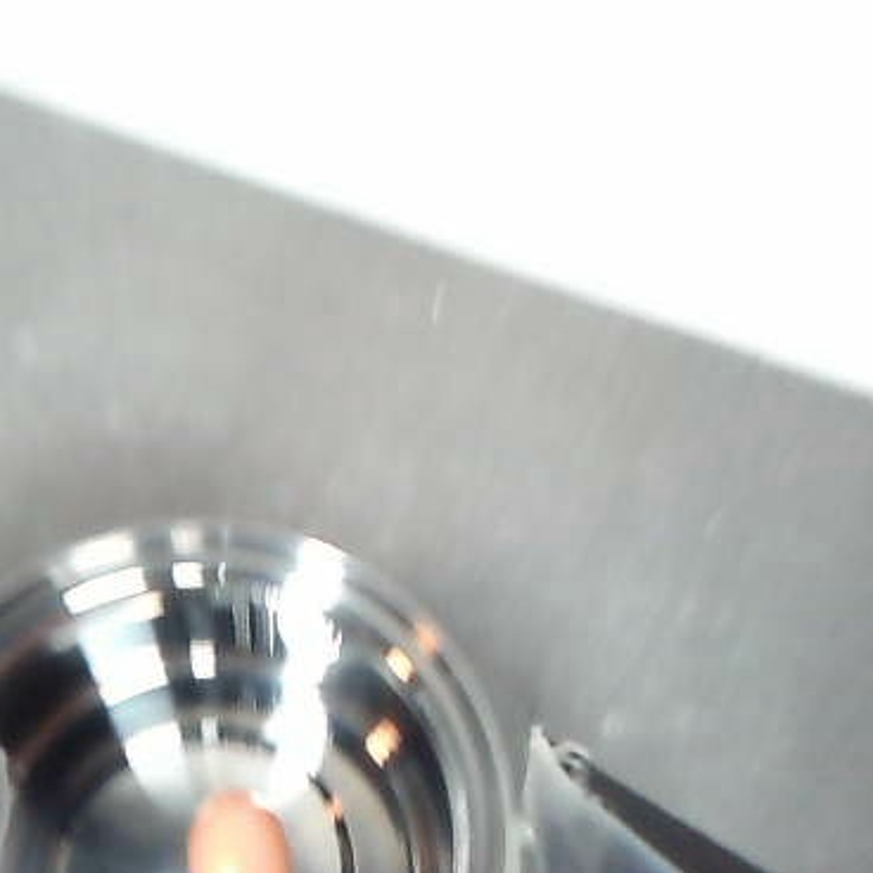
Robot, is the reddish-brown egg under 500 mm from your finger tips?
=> yes
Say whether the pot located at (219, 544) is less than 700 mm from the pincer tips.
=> yes
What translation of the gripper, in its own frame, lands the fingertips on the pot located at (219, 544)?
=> left by 27 mm; down by 78 mm; forward by 299 mm
